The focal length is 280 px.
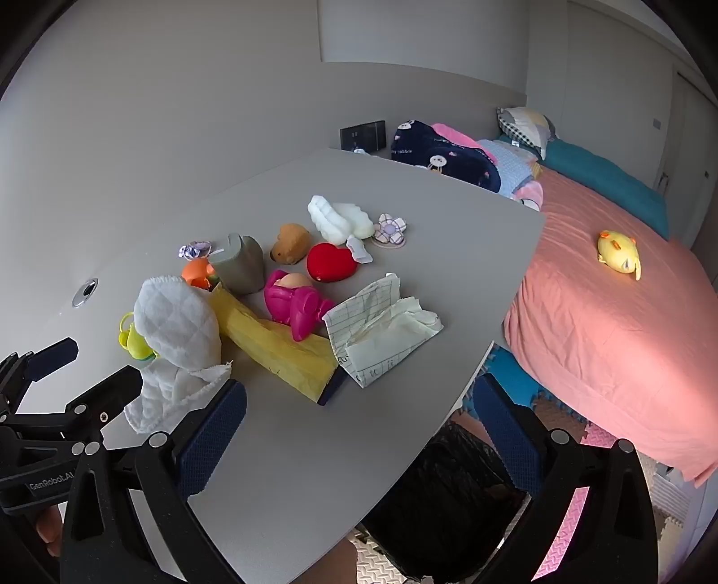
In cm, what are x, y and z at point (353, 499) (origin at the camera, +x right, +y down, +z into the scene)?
(-0.4, 11.7, 13.3)

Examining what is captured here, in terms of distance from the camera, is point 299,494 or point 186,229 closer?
point 299,494

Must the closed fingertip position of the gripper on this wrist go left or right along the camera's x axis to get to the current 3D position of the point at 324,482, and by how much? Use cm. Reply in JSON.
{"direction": "left", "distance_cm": 2.2}

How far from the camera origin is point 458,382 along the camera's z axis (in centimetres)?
18.4

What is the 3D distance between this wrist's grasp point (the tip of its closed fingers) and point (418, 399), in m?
0.069

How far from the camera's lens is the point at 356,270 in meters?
0.268

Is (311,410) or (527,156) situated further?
(527,156)

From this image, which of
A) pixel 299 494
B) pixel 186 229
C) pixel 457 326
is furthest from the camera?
pixel 186 229

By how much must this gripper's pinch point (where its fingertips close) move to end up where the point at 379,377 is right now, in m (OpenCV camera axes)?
(0.013, 0.017, 0.061)

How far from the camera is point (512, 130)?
4.312 feet

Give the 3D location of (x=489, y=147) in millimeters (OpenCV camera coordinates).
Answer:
(526, -622, 898)

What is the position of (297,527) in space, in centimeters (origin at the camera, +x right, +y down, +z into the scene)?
(-3.7, 13.3, 12.0)

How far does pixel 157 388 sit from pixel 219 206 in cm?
33.5

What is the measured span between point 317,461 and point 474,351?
5.54 inches

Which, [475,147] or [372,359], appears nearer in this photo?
[372,359]

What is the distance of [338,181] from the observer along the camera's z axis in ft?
1.396

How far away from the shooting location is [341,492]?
0.448 ft

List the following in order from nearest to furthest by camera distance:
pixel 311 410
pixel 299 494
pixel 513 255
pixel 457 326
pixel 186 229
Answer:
1. pixel 299 494
2. pixel 311 410
3. pixel 457 326
4. pixel 513 255
5. pixel 186 229

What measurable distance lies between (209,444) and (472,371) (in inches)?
7.01

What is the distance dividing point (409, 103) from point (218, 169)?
635 mm

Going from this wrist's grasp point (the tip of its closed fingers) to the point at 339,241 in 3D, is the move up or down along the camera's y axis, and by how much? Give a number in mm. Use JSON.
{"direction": "up", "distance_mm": 95}

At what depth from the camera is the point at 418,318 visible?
0.649 ft

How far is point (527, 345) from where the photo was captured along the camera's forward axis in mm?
804

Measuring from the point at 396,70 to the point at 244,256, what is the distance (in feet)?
2.518

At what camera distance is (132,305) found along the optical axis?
24.8 centimetres

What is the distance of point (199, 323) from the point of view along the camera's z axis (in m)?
0.166

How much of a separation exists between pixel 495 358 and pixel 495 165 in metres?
0.754
